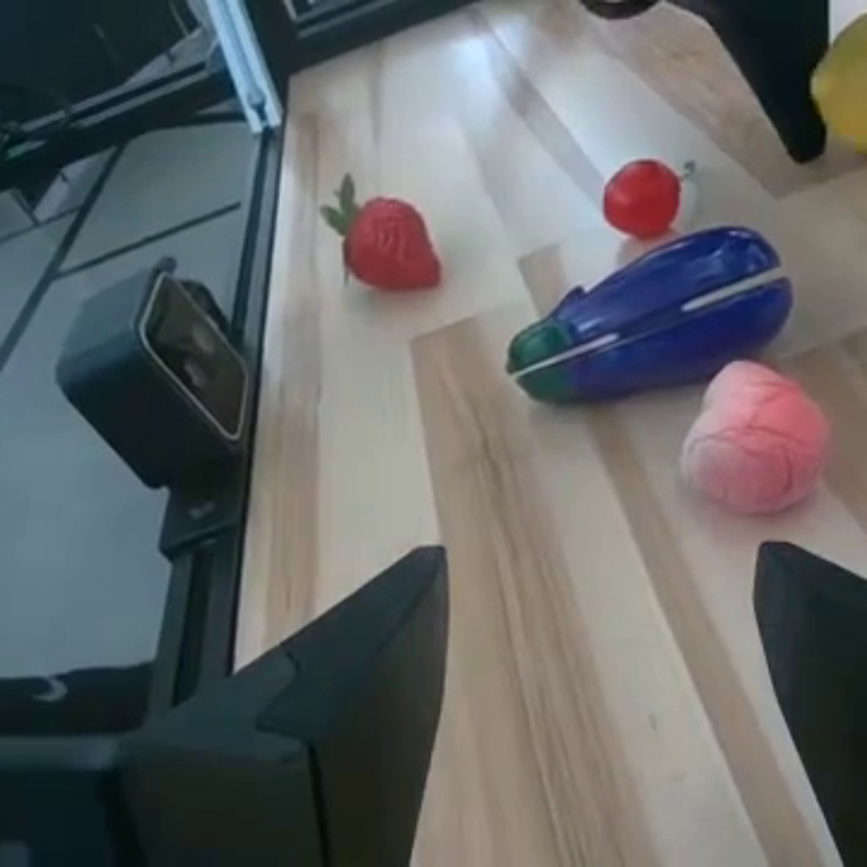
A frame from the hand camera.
A robot ignoring depth compares the image sizes of the strawberry at [388, 242] and the pink fruit at [757, 439]. Would it overestimate or underestimate the true size of the pink fruit at [757, 439] relative to the strawberry at [388, 242]?
Options: underestimate | overestimate
Answer:
overestimate
If a marble started at the purple eggplant and rolled straight toward the right edge of the photo, would it cross the photo's centre line?
Options: no | yes
Answer:
no
To move the view from the strawberry at [388, 242] over to the purple eggplant, should the frame pan left or right?
Options: right | left
Answer:
right
If the camera focused exactly on the pink fruit at [757, 439], would the strawberry at [388, 242] be blurred because it lies behind the focus or in front of the focus?
Options: behind the focus | in front of the focus
Answer:
behind the focus
In a mirrored, selfie-style preview of this shot, which way from the strawberry at [388, 242] is the pink fruit at [757, 439]: left or right?
Options: right | left
Answer:
left
If this photo were printed mirror-reversed across a two-page spread, which page would the pink fruit at [757, 439] be on, right or left?
Options: left | right
Answer:
left
